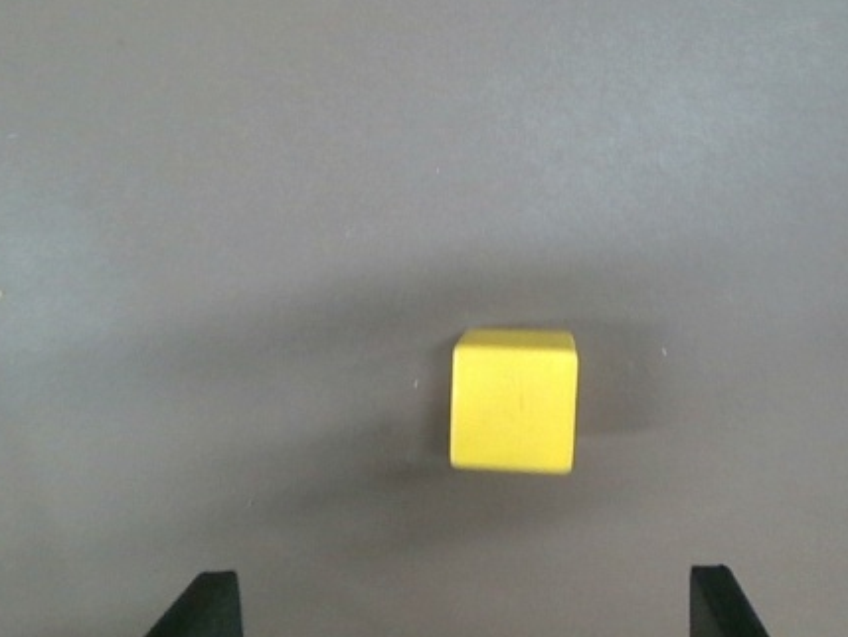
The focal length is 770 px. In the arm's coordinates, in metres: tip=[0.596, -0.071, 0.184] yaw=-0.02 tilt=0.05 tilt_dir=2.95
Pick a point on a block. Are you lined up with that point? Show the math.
Block: pixel (516, 404)
Spot straight below the gripper: (506, 412)
Offset right in the image ≈ 0.005 m
Offset up in the image ≈ 0.003 m
Image right, in the arm's axes = (cos(yaw), sin(yaw)) = (cos(-0.02), sin(-0.02)) = (1.000, -0.020)
Image up, in the arm's axes = (-sin(yaw), cos(yaw)) = (0.020, 1.000)
Move = offset right × image right + offset up × image up = 0.005 × (1.000, -0.020) + 0.003 × (0.020, 1.000) = (0.005, 0.003) m
Goal = tip + move = (0.596, -0.071) + (0.005, 0.003) = (0.601, -0.068) m
Length of the move = √(0.005² + 0.003²) = 0.006 m
Lined up (within 0.02 m)? 0.006 < 0.02, so yes
